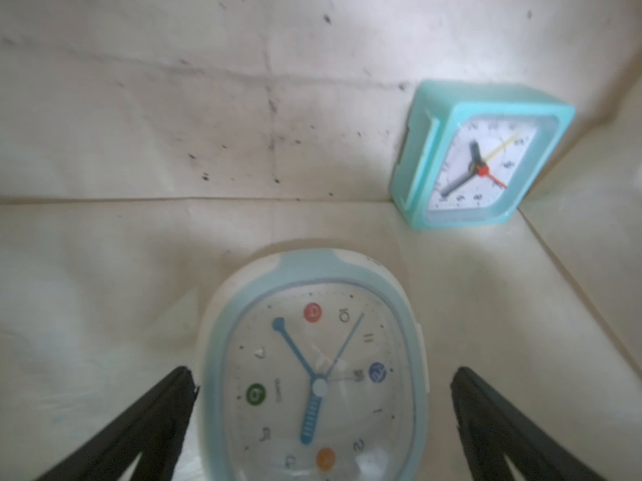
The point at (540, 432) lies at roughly 65 mm from the camera.
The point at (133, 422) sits 71 mm from the camera.
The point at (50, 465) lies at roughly 117 mm from the camera.
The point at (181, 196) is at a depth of 145 mm.
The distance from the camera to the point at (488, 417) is 77 mm.
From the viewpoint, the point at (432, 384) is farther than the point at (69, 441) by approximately 40 mm.
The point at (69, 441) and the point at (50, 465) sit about 9 mm from each other.
